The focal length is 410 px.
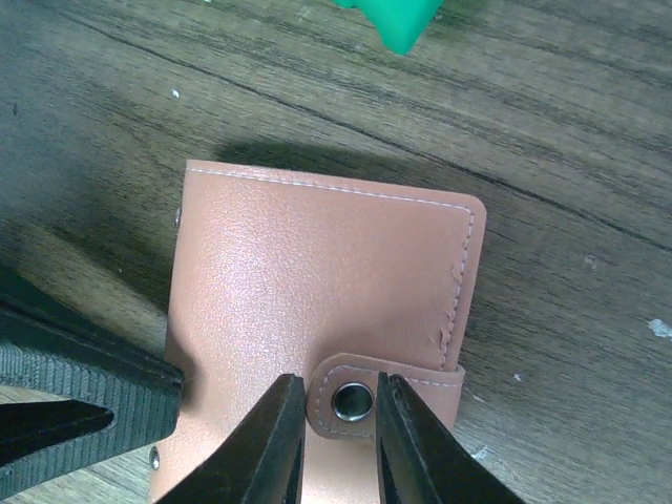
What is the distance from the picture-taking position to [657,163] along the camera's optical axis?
10.3 centimetres

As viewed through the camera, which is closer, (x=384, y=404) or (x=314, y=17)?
(x=384, y=404)

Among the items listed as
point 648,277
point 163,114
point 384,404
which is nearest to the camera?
point 384,404

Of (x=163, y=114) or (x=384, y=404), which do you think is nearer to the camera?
(x=384, y=404)

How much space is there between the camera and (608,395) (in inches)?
4.29

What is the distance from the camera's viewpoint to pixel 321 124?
118 millimetres

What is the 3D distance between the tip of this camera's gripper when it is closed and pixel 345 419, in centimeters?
1.0

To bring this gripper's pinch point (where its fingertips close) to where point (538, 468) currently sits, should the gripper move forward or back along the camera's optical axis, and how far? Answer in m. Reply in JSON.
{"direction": "forward", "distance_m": 0.018}

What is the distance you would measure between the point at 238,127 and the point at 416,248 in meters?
0.065

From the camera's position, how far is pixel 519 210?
11.0 centimetres

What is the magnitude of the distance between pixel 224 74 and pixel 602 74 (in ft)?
0.340

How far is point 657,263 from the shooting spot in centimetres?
10.5

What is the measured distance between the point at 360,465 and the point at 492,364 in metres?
0.045

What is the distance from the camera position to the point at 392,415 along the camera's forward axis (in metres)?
0.077

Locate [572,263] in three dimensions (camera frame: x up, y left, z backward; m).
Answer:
(-0.003, -0.064, -0.109)

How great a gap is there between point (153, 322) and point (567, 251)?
125 mm

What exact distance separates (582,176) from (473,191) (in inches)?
1.10

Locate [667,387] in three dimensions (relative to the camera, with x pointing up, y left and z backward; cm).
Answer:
(-3.6, -8.8, -10.6)

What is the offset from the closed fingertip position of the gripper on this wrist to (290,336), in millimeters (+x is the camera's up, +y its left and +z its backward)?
(13, 13, -10)

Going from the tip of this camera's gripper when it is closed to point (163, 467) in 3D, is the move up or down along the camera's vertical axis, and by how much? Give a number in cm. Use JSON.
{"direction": "down", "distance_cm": 2.8}

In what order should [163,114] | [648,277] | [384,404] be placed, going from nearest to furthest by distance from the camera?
[384,404], [648,277], [163,114]

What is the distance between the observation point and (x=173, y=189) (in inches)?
5.01

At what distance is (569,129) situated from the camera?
0.349 ft

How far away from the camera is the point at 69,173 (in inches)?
5.25

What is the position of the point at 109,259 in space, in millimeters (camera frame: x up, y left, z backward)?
(-3, 73, -133)

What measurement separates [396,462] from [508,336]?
0.054 metres
